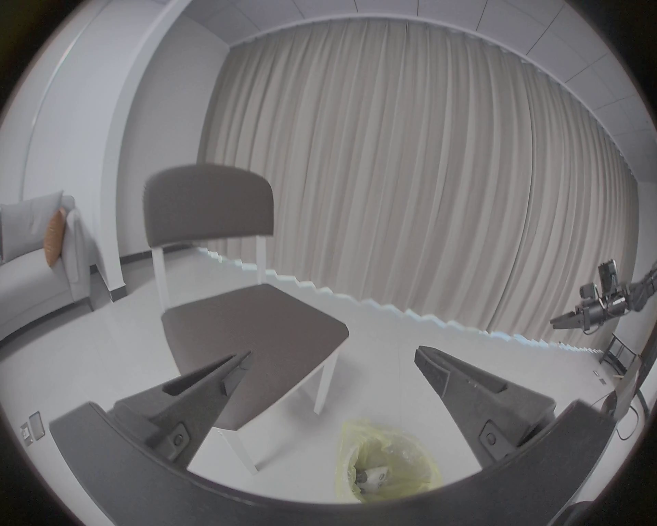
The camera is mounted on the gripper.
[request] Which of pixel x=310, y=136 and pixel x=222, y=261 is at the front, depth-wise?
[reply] Pixel x=310, y=136, by the look of it.
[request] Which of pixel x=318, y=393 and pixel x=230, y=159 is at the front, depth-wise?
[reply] Pixel x=318, y=393, by the look of it.
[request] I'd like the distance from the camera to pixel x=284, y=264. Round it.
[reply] Its depth is about 169 centimetres.
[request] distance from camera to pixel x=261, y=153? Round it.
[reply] Looks like 151 centimetres.
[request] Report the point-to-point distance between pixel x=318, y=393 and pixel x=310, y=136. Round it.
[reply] 182 centimetres
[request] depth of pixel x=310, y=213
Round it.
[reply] That's 150 centimetres.
